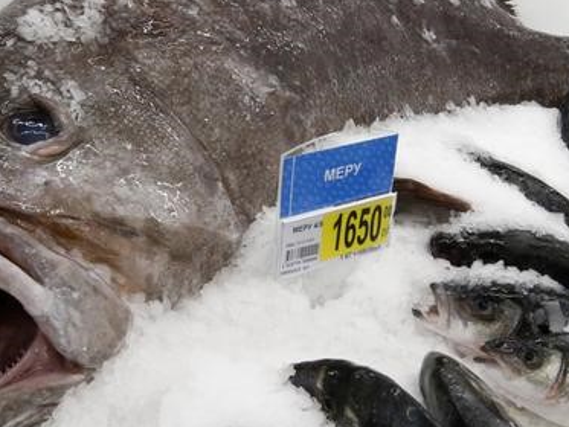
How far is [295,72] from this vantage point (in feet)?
5.63

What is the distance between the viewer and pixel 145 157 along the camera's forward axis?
1386 millimetres

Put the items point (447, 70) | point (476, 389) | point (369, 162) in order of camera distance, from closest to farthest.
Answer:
point (476, 389) < point (369, 162) < point (447, 70)

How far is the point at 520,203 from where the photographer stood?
5.60 ft

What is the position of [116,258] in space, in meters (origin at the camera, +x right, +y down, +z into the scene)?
(-0.24, 0.06, 1.31)

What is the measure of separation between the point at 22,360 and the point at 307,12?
0.96 meters

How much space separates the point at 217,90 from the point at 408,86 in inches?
23.0

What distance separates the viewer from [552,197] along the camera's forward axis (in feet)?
5.68

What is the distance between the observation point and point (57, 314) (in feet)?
3.76

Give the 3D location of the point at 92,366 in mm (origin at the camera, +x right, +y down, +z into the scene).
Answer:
(-252, 201, 1210)

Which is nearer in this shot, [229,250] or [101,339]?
[101,339]

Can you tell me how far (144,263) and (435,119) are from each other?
0.93m

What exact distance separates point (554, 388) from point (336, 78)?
794 millimetres

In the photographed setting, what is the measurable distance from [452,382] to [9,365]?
590 millimetres

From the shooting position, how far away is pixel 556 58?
7.32 ft

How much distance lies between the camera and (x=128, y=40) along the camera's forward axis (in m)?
1.51

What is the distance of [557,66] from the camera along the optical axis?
2.23 meters

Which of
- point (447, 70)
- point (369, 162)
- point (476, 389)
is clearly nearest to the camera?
point (476, 389)

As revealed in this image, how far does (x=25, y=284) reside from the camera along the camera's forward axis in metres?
1.12

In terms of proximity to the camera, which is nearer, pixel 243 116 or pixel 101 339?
pixel 101 339

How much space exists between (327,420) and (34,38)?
2.52ft

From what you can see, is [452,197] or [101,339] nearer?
[101,339]

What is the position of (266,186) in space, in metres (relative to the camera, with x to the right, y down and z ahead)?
(-0.03, -0.05, 1.61)
